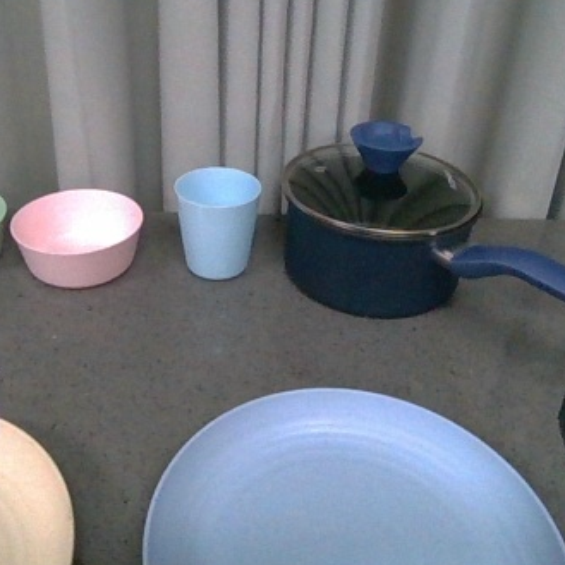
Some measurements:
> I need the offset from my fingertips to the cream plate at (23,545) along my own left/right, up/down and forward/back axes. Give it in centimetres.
left by 11.4, down by 26.0, forward by 15.9
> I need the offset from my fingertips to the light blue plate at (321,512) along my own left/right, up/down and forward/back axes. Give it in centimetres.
right by 5.3, down by 27.2, forward by 19.1
